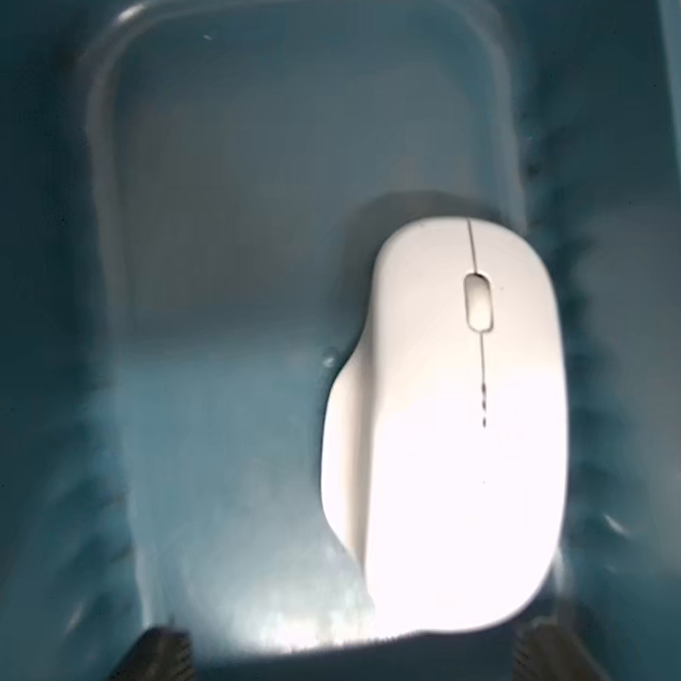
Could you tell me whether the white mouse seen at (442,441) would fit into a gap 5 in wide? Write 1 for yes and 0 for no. 1
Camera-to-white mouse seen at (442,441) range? 6.5 in.
